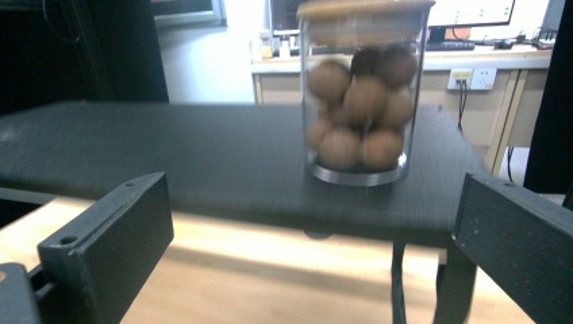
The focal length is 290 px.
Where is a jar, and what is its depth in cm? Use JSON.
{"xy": [362, 35], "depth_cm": 13.9}
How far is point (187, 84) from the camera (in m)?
1.705
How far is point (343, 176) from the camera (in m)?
0.168
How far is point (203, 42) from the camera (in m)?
1.579
